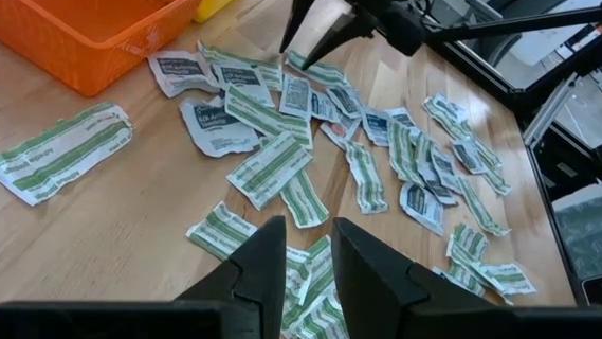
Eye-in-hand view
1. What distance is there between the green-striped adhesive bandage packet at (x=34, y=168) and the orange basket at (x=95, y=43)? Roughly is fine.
8 centimeters
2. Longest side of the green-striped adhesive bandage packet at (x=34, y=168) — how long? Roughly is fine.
8 centimeters
